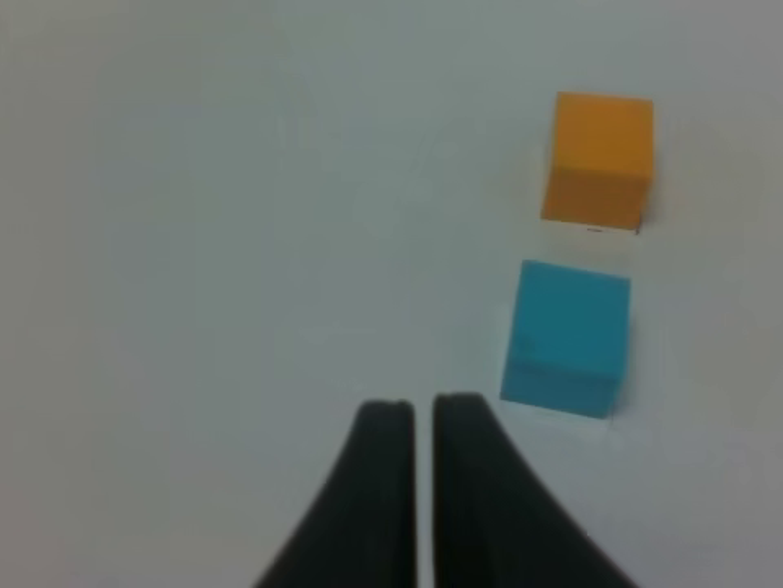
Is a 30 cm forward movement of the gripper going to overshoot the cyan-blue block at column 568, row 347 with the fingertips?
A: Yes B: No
A
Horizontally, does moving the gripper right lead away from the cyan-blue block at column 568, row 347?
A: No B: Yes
A
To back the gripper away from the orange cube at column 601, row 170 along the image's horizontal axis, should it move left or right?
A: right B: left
B
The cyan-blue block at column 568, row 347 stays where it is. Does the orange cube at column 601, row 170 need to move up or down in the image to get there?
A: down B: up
A
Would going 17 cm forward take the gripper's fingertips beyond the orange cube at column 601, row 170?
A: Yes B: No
B
